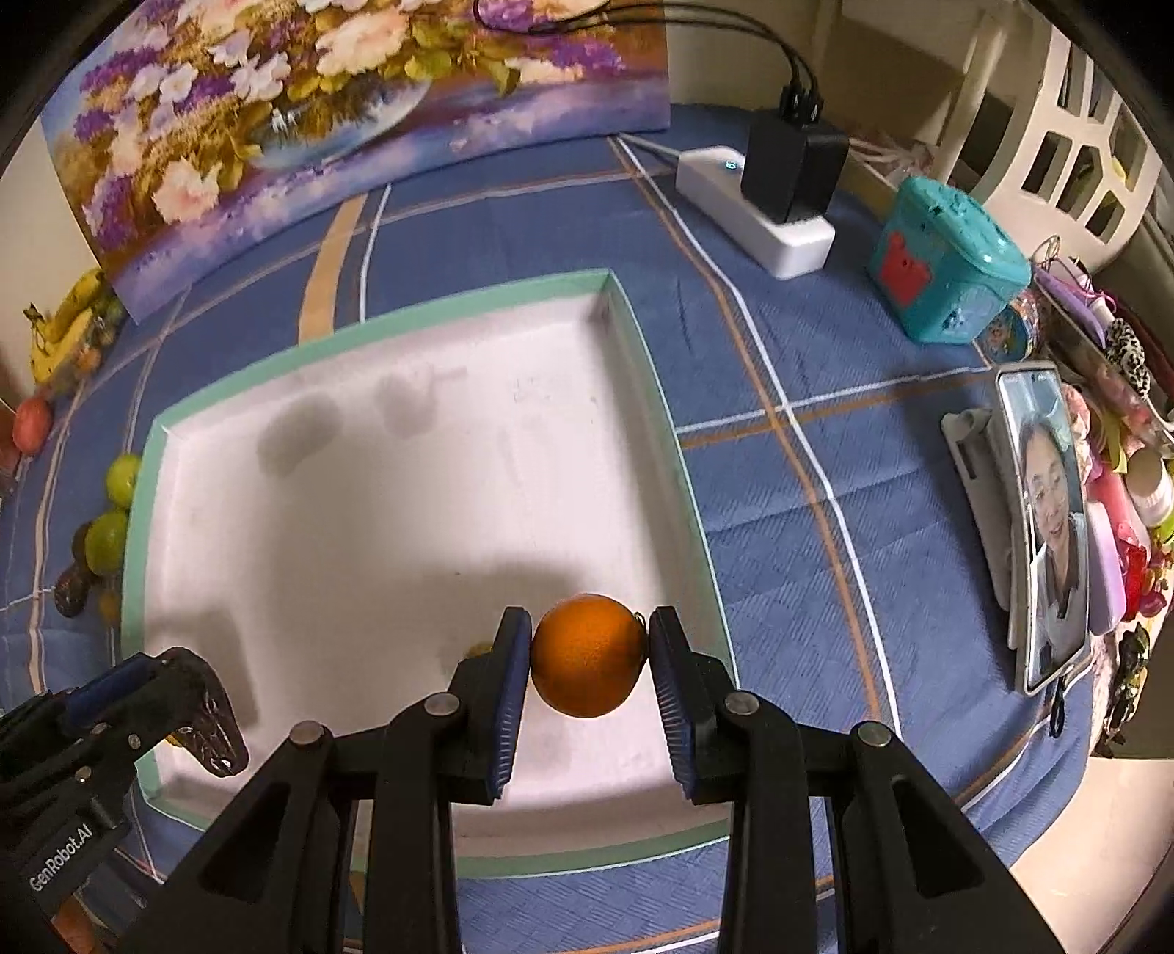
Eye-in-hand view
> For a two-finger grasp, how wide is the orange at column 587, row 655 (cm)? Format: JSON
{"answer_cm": 3.0}
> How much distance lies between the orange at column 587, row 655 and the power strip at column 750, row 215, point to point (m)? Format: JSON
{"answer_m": 0.247}
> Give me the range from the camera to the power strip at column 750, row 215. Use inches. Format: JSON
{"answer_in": 8.2}
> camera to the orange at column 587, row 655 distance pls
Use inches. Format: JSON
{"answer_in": 4.3}
